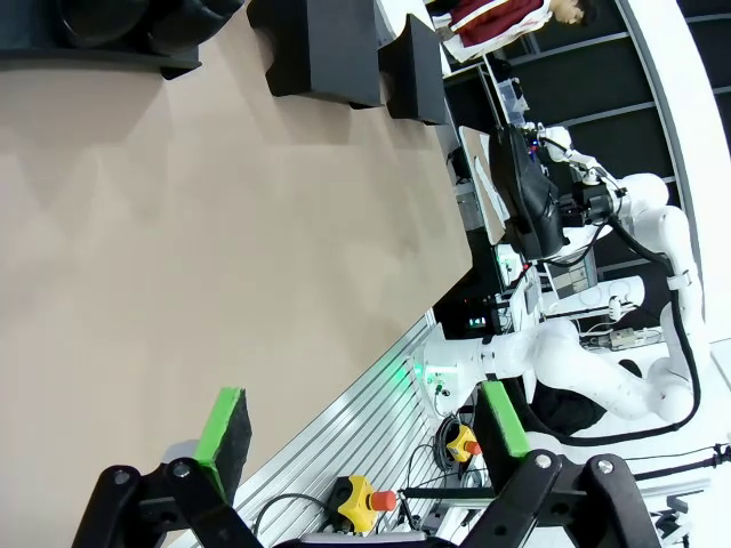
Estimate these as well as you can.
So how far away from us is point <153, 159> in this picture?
Around 34.1 centimeters.
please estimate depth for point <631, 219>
Around 76.3 centimeters.
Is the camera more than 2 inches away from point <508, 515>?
Yep.
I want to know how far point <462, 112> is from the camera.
Around 454.7 centimeters.
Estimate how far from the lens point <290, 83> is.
Around 49.8 centimeters.
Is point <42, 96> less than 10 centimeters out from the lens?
Nope.
